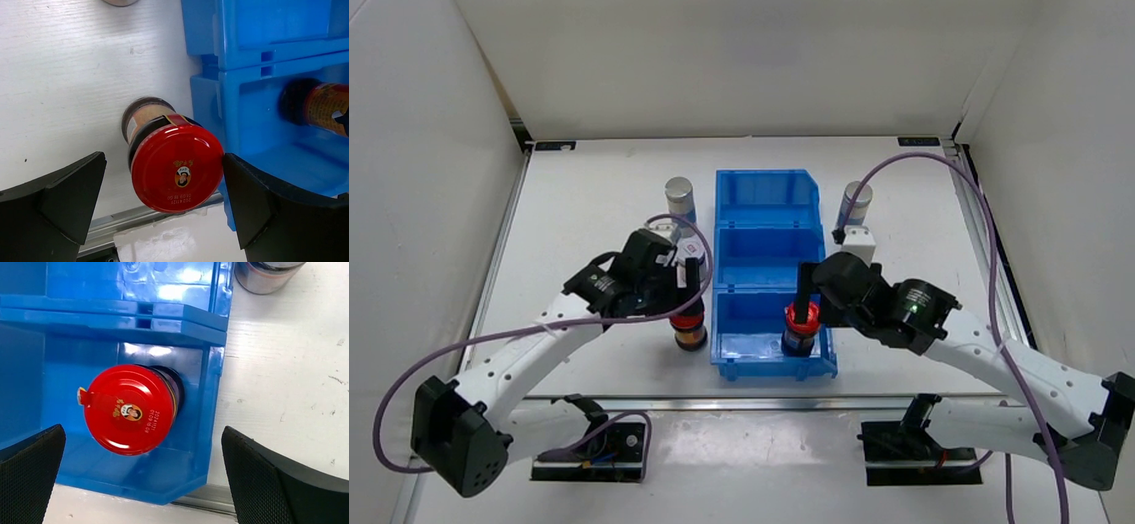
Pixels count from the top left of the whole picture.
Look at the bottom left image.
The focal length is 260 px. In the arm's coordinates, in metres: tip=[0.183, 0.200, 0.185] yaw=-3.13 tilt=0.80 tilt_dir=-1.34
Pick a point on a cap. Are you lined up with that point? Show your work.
Cap: pixel (130, 408)
Going straight down, the gripper lands at: (155, 421)
Error right in the image ≈ -0.019 m
Error up in the image ≈ 0.008 m
Image right, in the arm's axes = (cos(yaw), sin(yaw)) = (cos(-3.13), sin(-3.13)) = (-1.000, -0.012)
Image up, in the arm's axes = (-sin(yaw), cos(yaw)) = (0.012, -1.000)
Move = error right × image right + error up × image up = -0.019 × (-1.000, -0.012) + 0.008 × (0.012, -1.000) = (0.019, -0.008) m
Target = tip + move = (0.183, 0.200) + (0.019, -0.008) = (0.202, 0.192) m
Length of the move = √(0.019² + (-0.008)²) = 0.021 m
Lined up (within 0.02 m)? 0.021 ≥ 0.02, so no
